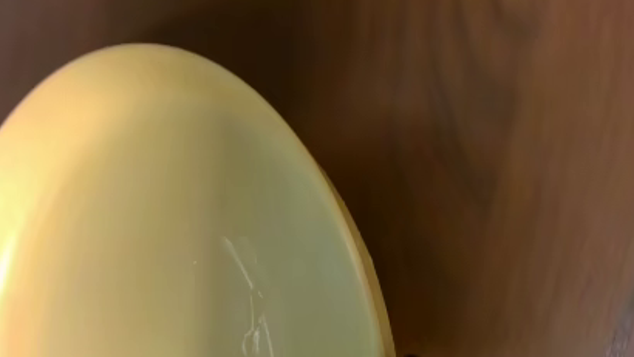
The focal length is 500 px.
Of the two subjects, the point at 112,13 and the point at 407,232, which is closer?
the point at 407,232

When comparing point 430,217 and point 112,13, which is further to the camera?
point 112,13

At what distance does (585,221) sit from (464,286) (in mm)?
42

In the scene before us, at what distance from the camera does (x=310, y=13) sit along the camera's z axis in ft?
0.63

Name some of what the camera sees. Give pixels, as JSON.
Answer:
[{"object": "yellow plate", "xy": [150, 280]}]

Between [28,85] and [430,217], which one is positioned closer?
[430,217]

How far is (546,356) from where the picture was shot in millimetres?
142

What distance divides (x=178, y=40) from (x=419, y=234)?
0.13 meters

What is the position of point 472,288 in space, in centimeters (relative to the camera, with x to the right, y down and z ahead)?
(5.0, 3.5, 15.4)

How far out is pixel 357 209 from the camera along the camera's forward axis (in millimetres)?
173

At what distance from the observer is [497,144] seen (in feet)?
0.51

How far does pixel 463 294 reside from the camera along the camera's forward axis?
0.508 feet

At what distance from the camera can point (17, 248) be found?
170 millimetres

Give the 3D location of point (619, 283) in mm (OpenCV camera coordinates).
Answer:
(88, 31, 135)

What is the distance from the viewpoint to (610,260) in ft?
0.45

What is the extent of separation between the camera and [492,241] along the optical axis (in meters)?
0.15

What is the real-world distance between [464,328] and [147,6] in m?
0.18

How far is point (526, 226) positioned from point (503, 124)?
0.03 meters
